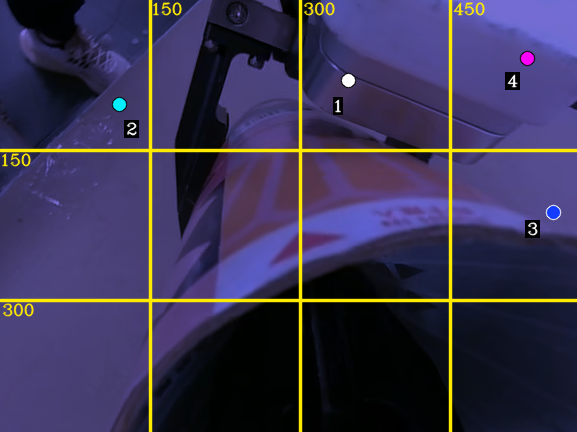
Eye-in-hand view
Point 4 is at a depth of 6.7 centimeters.
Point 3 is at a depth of 27.6 centimeters.
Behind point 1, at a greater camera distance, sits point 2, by 12.9 centimeters.
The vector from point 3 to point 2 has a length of 26.6 centimeters.
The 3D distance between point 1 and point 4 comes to 2.7 centimeters.
